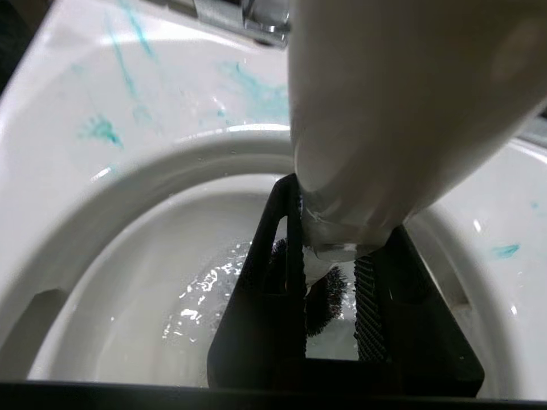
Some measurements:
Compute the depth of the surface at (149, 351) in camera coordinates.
Estimated at 29.8 cm.
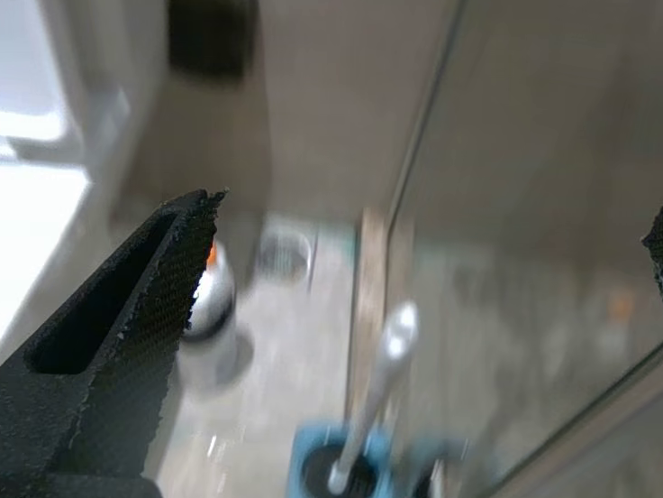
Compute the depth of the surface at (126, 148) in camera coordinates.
Estimated at 52.7 cm.
